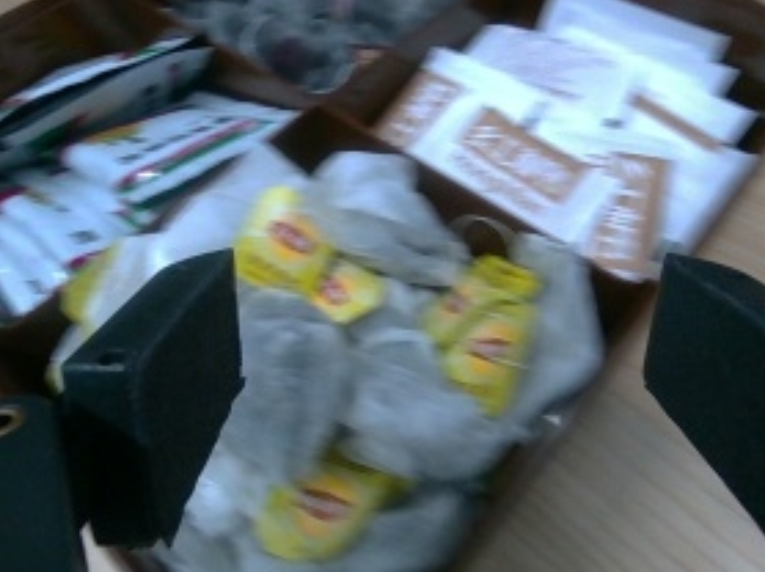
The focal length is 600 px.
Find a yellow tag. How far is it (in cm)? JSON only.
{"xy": [282, 246], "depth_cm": 17.8}
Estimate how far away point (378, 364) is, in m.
0.144
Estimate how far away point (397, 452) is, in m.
0.130
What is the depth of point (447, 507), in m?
0.135
